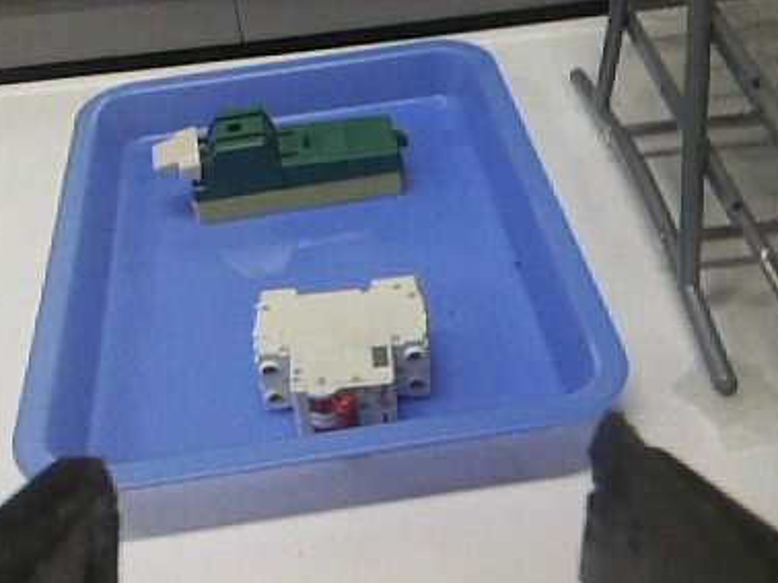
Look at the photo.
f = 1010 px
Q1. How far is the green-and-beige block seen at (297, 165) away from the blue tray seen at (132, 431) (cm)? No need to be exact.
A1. 17

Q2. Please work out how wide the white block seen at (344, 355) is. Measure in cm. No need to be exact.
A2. 7

